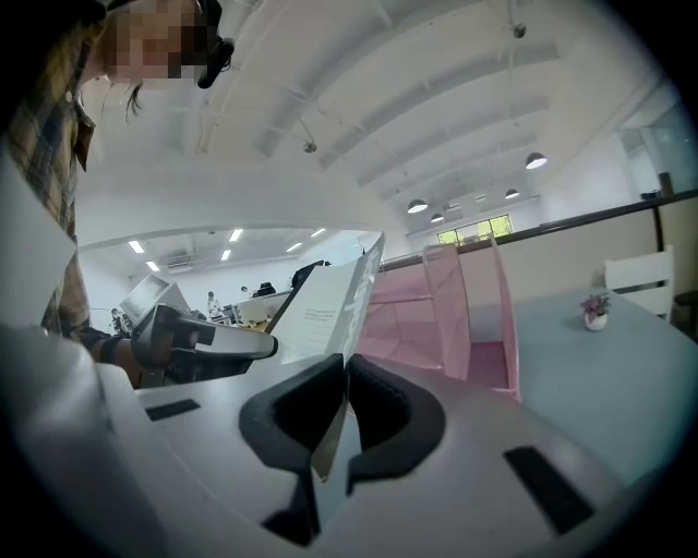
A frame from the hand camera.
Q1. Which one's further back, the surface at (x=308, y=204) or the surface at (x=295, y=257)?
A1. the surface at (x=295, y=257)

Q2. Find the real distance, not the image one, between the surface at (x=369, y=239) and the surface at (x=218, y=143). In centimeters, please.
A2. roughly 467 cm

Q3. Distance from camera: which is greater, the surface at (x=225, y=215) or the surface at (x=353, y=210)?
A3. the surface at (x=353, y=210)

Q4. What's the z-distance of the surface at (x=335, y=183) from the camera in centimeters?
A4. roughly 378 cm

Q5. Along the viewing direction, how far away is the surface at (x=218, y=143) in centimeters?
A5. roughly 173 cm

Q6. Tell me how far into the scene the surface at (x=369, y=239) sits, measured from the camera. In centimeters, please.
A6. roughly 545 cm

Q7. Find the real distance, not the image one, between the surface at (x=225, y=215) and the surface at (x=353, y=210). In centimeters, please.
A7. roughly 305 cm

